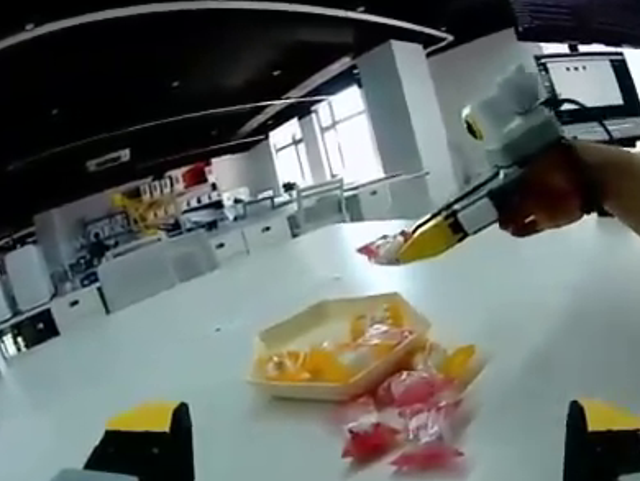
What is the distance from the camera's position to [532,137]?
0.769 feet

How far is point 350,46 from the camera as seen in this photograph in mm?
4162

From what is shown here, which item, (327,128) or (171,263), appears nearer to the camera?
(171,263)

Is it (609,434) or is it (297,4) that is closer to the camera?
(609,434)

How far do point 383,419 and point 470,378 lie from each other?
3.64 inches

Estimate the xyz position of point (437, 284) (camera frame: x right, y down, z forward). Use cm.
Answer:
(17.8, 6.9, 50.5)

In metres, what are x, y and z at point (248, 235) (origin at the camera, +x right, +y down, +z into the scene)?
(-0.543, -0.036, 2.592)

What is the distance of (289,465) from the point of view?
0.769 ft

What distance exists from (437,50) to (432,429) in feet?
18.429

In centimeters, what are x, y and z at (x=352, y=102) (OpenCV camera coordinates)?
(44.7, -213.7, 507.8)

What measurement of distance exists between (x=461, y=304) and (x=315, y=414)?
23.9 cm

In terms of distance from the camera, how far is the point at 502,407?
0.718 ft

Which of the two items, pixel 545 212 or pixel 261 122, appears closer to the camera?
pixel 545 212

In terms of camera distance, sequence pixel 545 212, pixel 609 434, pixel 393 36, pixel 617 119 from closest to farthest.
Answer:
pixel 609 434 < pixel 545 212 < pixel 617 119 < pixel 393 36

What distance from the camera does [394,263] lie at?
0.308 m

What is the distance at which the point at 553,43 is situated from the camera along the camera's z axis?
61.0 centimetres

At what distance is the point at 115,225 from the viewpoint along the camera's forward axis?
5830 mm

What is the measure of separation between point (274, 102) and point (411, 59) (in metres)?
2.339

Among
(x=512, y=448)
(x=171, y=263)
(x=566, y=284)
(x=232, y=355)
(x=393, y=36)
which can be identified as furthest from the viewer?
(x=393, y=36)

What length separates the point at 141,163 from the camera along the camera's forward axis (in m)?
5.987

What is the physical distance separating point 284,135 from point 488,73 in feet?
11.093

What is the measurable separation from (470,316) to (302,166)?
17.688 ft

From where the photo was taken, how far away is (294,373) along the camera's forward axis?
332 mm
